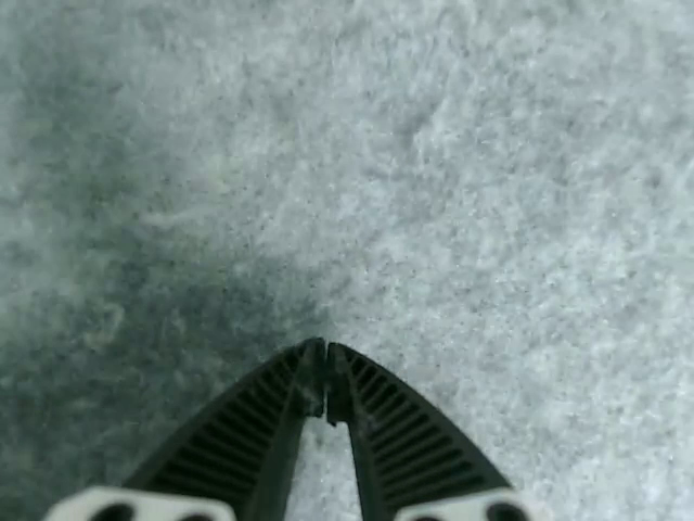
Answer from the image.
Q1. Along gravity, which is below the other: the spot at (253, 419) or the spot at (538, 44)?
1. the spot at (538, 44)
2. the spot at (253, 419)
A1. 1. the spot at (538, 44)

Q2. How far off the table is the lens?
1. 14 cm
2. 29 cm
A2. 1. 14 cm

